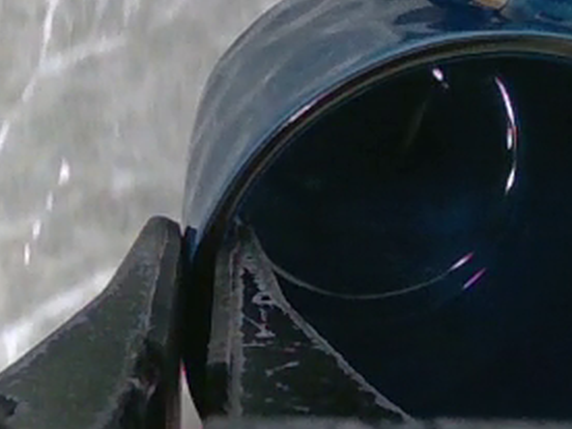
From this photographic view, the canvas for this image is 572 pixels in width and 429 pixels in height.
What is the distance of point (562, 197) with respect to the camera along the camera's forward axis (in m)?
0.177

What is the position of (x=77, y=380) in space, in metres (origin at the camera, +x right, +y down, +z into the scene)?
(-0.019, 0.015, 0.082)

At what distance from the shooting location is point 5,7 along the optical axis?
27.9cm

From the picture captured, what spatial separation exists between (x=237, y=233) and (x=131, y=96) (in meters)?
0.169

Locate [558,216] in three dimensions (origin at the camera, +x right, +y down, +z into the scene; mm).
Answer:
(53, 0, 178)

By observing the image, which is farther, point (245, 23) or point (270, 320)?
point (245, 23)

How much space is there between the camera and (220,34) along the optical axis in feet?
0.949

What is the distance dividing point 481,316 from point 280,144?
82mm

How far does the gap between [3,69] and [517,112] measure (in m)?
0.172

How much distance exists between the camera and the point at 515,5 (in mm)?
128

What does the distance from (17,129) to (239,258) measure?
0.620 feet

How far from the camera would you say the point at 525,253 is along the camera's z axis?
7.30 inches

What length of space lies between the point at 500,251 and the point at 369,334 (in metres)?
0.032

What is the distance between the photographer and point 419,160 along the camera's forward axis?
193mm

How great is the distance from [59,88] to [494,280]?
0.162 meters

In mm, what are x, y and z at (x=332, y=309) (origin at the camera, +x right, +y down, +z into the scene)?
(10, 20, 193)

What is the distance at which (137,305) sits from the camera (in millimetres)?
103

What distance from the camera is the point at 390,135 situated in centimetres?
19.2

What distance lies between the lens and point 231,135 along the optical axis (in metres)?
0.134
